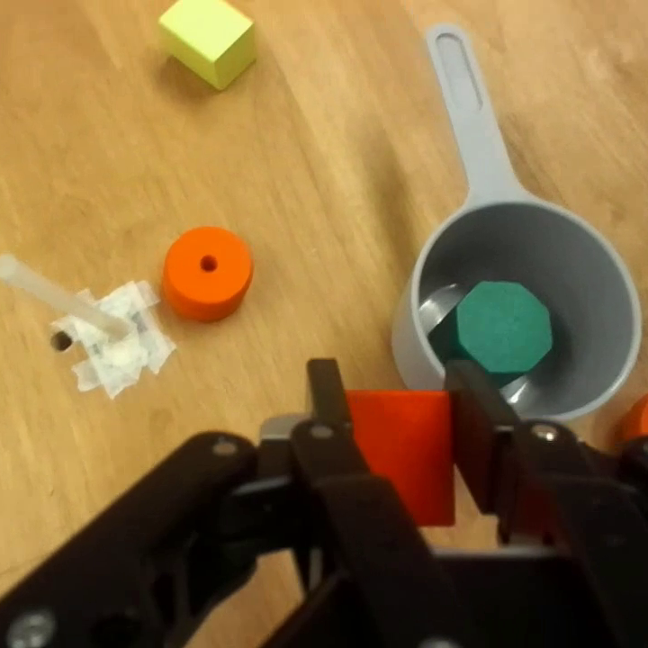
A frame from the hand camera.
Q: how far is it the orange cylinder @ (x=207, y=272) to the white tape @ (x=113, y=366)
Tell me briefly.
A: Somewhere around 5.7 cm.
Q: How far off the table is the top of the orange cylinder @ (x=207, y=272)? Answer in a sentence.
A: It reaches 2.1 cm.
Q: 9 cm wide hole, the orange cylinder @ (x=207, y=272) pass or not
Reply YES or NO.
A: YES
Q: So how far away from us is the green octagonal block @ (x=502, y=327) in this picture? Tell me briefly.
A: Maybe 25.2 cm.
